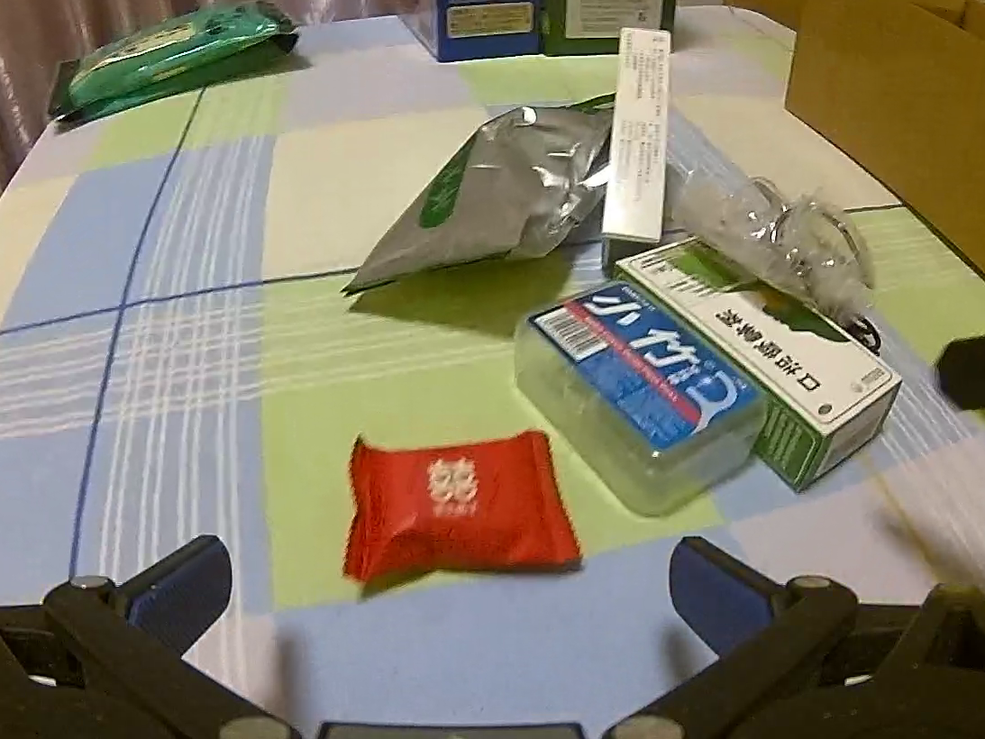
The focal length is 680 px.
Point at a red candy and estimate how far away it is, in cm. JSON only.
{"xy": [485, 505], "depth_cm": 19.6}
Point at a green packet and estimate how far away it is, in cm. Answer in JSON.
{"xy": [224, 41], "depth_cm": 48.3}
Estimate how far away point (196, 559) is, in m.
0.125
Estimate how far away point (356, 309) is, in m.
0.296
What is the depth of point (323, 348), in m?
0.277
